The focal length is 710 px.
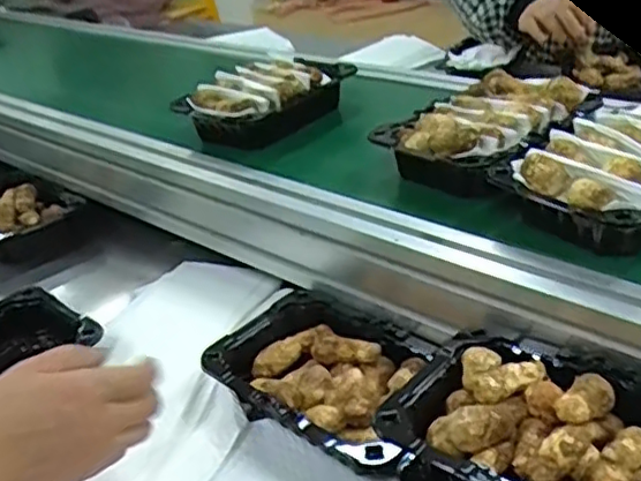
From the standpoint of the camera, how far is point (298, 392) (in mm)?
537

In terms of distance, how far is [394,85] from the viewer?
85.9 centimetres

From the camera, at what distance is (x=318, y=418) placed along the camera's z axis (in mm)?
509

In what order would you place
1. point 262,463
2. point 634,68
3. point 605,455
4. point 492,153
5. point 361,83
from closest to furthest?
point 605,455
point 262,463
point 492,153
point 361,83
point 634,68

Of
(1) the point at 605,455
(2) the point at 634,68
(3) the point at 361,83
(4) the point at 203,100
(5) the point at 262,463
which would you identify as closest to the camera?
(1) the point at 605,455

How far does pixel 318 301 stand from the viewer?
61.5 cm

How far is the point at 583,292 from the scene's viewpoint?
0.465 metres

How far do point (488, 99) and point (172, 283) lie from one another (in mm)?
346

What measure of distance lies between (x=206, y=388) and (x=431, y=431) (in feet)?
0.664

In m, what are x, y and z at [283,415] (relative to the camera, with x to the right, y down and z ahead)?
(-0.028, 0.131, 0.533)

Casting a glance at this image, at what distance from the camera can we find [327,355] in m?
0.566

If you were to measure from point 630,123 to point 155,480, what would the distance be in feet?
1.425

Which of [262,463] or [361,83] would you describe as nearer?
[262,463]

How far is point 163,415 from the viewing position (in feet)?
1.784

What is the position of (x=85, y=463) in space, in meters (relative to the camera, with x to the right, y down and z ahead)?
(-0.143, 0.136, 0.438)

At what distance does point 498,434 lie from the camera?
0.420 meters

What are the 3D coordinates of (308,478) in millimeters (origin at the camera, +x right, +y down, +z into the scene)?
(-8, 166, 498)

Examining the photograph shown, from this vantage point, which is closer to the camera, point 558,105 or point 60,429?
point 60,429

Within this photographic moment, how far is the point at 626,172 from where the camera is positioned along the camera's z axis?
1.567 feet

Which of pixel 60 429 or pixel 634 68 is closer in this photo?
pixel 60 429

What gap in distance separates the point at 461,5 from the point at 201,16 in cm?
155.6

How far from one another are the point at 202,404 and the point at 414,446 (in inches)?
8.20

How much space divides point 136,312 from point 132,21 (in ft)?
5.605
